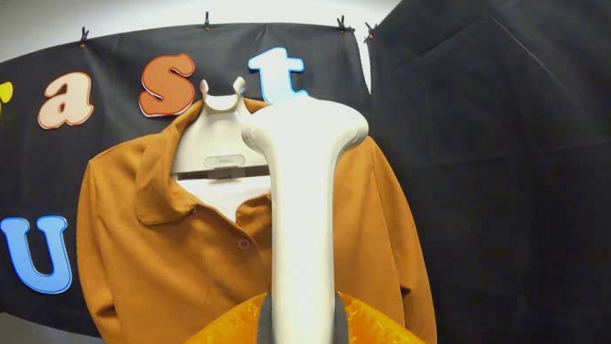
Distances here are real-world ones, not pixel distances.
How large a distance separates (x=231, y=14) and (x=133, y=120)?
0.642 m

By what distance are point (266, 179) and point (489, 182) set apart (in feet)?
1.841

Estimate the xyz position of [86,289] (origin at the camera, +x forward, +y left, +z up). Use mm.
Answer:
(249, 271, -169)

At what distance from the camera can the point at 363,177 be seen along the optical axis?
358mm

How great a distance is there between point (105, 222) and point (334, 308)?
30.0 centimetres

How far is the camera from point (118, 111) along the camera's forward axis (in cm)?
78.6

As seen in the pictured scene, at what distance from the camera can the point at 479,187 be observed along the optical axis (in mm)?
631

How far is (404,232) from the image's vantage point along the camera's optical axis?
0.354m

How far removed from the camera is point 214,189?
31.5 centimetres

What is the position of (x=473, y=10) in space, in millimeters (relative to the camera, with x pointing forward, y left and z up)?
(545, -444, 484)

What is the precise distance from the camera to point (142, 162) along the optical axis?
300mm

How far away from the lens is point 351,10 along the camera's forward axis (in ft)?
3.980

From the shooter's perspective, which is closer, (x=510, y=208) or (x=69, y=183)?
(x=510, y=208)

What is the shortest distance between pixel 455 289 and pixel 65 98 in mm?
1430

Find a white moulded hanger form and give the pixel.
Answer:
(214,134)

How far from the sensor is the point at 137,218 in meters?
0.288

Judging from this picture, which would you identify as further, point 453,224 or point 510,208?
point 453,224

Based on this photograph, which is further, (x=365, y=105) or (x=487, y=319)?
(x=365, y=105)

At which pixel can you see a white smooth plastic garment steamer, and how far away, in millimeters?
(302, 226), 134 millimeters
